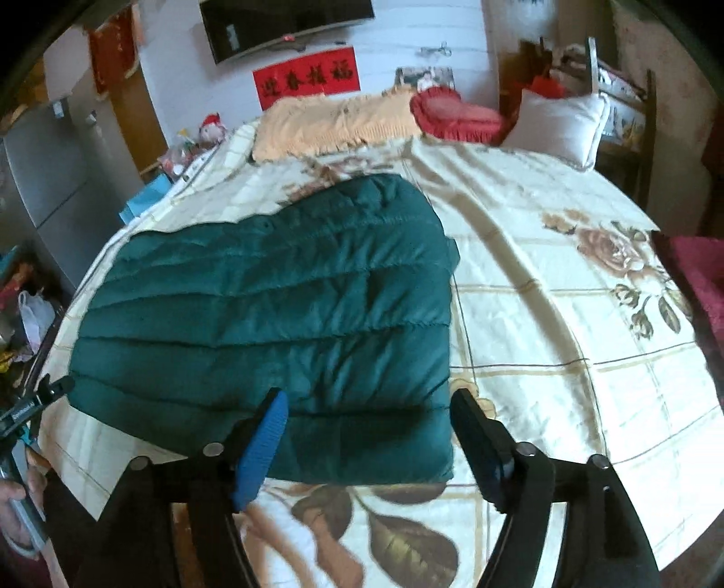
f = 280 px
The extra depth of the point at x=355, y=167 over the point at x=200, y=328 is 368 millimetres.
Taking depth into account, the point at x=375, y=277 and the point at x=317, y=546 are 188 millimetres apart.
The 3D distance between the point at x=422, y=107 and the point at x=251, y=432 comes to 1174 millimetres.
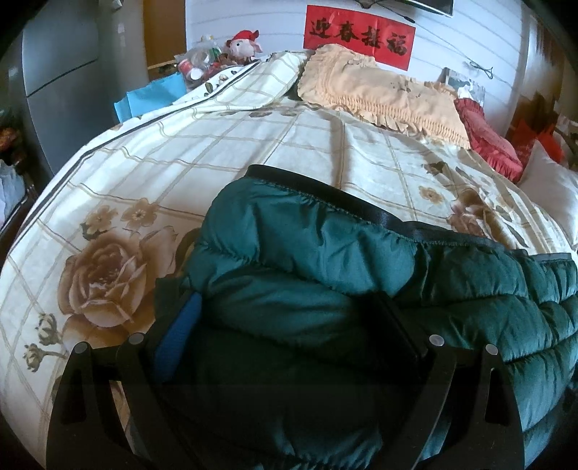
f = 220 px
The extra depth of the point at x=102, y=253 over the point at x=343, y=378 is 102 millimetres.
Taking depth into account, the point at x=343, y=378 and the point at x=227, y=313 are 61 millimetres apart.
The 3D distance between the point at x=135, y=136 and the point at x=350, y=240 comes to 412 millimetres.
